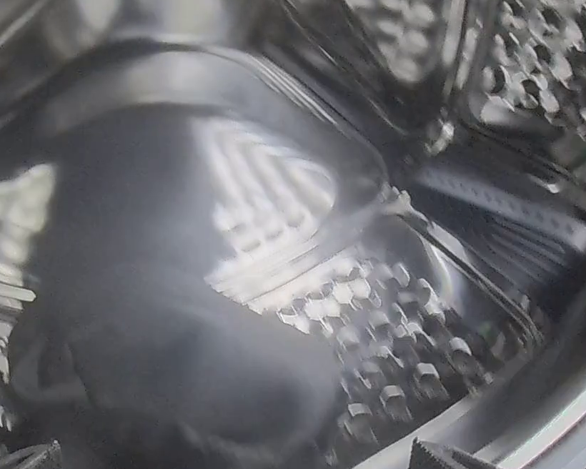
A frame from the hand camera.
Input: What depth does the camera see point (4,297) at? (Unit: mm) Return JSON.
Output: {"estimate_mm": 218}
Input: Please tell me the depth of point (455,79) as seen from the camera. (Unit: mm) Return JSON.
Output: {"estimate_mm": 298}
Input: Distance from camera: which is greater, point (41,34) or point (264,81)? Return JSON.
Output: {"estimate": "point (264,81)"}
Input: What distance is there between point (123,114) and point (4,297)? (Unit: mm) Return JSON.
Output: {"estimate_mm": 163}
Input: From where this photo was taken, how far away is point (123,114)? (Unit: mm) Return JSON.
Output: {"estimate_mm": 196}
